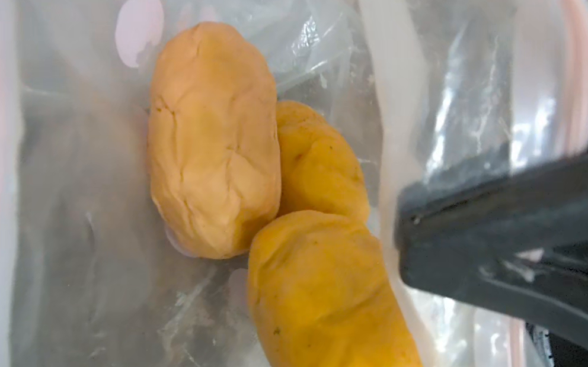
does the surface at (274, 138) exceed 30 centimeters in distance from the camera -> No.
Guess how far the surface at (266, 187) is from the lens. I need it in centimeters. Use a full sentence. -> The estimated depth of the surface at (266, 187) from the camera is 15.1 centimeters.
Who is nearer to the camera, the surface at (425, 277) or the surface at (238, 130)? Use a full sentence. -> Of the surface at (238, 130) and the surface at (425, 277), the one nearer the lens is the surface at (425, 277).
Next: the surface at (206, 142) or the surface at (311, 362), which is closer to the camera? Use a full sentence. -> Looking at the surface at (206, 142) and the surface at (311, 362), what sits nearer the lens is the surface at (311, 362).
What's the range from the camera to the surface at (227, 216) in centimeters? Use a full sentence. -> The surface at (227, 216) appears at a camera distance of 14.5 centimeters.
Quick check: how far is the surface at (425, 277) from the surface at (266, 187) in centimeters? Use a full sentence. -> Between the surface at (425, 277) and the surface at (266, 187), the distance is 8.6 centimeters.
